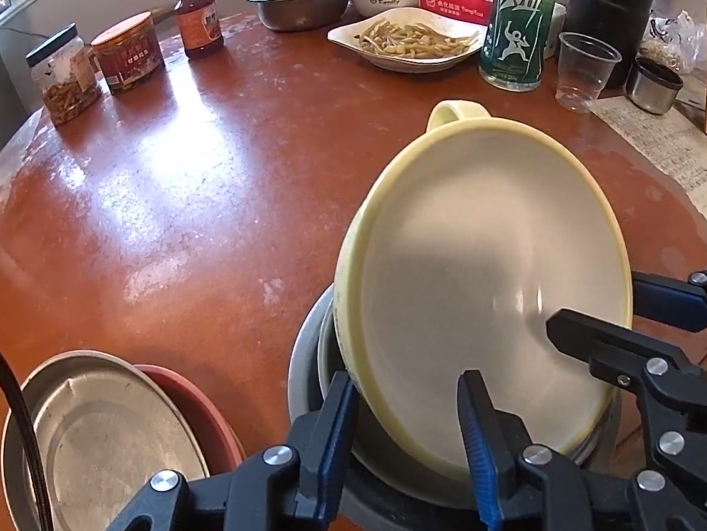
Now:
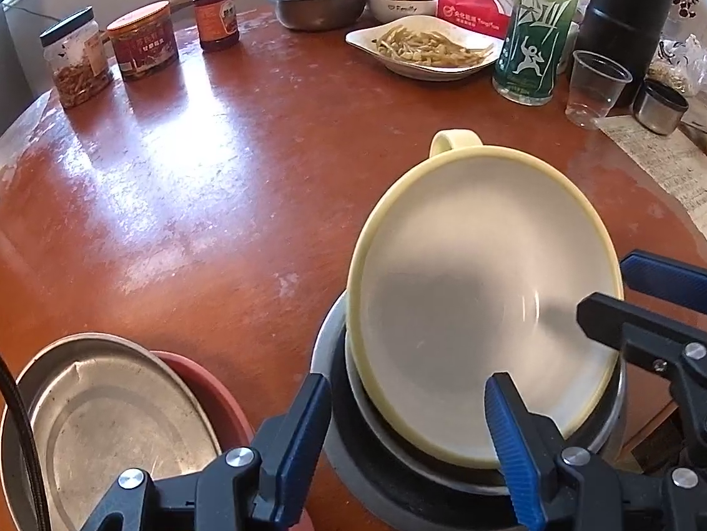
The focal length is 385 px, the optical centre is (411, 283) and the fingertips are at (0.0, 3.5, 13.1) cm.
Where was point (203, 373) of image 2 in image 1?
[187, 386]
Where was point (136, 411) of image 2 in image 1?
[127, 425]
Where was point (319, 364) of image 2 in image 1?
[297, 371]
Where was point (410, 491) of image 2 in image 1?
[394, 499]
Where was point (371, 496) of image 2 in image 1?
[350, 505]
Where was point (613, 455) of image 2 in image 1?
[607, 455]
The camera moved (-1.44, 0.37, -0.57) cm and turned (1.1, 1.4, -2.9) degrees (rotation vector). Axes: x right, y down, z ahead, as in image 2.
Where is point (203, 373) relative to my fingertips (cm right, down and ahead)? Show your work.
Match in image 1: (187, 386)
Lens distortion: too large to triangulate
Estimated depth ≈ 15.5 cm
Right of the camera ≈ -9.6 cm
Down from the camera ≈ 4.2 cm
From the fingertips = (right, down, depth) − fingertips = (-9.6, 4.2, 15.5) − (0.0, 3.5, 13.1) = (-9.6, 0.7, 2.4) cm
Between the fingers? no
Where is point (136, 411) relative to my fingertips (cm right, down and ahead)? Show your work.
Match in image 1: (127, 425)
Lens distortion: too large to triangulate
Estimated depth ≈ 14.4 cm
Right of the camera ≈ -13.4 cm
Down from the camera ≈ 6.2 cm
From the fingertips = (right, down, depth) − fingertips = (-13.4, 6.2, 14.4) − (0.0, 3.5, 13.1) = (-13.4, 2.7, 1.3) cm
Between the fingers? no
